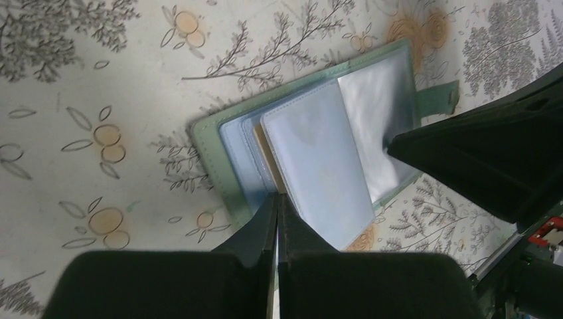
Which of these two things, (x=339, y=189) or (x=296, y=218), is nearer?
(x=296, y=218)

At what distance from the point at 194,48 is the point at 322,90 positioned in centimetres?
6.9

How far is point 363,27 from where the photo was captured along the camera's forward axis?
0.599ft

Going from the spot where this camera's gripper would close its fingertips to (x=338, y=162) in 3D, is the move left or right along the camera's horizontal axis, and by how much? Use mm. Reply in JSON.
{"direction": "right", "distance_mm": 35}

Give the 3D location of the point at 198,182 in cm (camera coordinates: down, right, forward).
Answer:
(1.0, -4.1, 14.0)

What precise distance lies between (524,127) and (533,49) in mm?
246

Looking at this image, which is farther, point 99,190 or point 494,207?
point 494,207

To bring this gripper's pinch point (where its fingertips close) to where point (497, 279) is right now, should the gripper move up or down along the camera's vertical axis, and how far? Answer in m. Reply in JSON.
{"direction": "down", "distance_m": 0.106}

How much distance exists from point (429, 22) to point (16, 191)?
26.6 centimetres

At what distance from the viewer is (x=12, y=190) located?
0.344ft

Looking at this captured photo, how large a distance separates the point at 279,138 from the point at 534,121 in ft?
0.411

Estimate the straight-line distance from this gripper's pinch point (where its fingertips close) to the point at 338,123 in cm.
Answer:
5.6

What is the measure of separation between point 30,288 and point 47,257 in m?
0.013

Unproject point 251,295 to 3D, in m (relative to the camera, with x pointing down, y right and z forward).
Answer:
(0.023, -0.005, 0.049)

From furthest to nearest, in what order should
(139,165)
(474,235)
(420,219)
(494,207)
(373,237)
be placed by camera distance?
1. (474,235)
2. (420,219)
3. (373,237)
4. (494,207)
5. (139,165)

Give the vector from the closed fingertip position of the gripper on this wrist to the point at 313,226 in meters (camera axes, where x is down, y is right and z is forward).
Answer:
(0.017, 0.020, 0.013)

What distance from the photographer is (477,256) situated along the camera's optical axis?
292mm

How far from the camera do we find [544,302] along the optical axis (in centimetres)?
28.9

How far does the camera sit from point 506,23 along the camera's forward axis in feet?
0.895

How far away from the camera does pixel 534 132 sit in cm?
14.2

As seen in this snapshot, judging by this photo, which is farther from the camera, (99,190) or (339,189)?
(339,189)

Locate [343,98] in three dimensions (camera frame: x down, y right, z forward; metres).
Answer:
(-0.039, 0.037, 0.174)

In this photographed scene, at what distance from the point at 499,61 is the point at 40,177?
360 mm

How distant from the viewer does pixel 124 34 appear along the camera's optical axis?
117 millimetres

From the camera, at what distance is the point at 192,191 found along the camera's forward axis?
0.139 m

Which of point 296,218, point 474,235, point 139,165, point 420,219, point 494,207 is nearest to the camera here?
point 296,218

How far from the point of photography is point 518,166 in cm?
15.3
